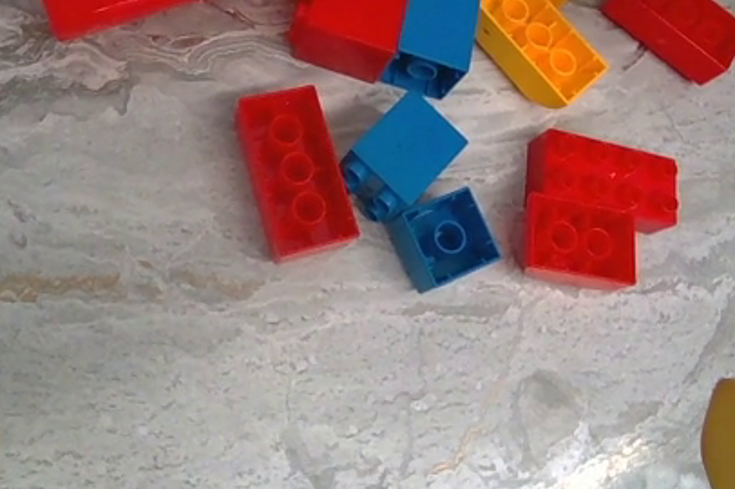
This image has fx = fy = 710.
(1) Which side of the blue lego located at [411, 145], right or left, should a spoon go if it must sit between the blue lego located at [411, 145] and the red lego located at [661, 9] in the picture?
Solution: right
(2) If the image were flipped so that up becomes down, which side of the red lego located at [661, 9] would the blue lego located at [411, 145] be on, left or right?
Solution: left
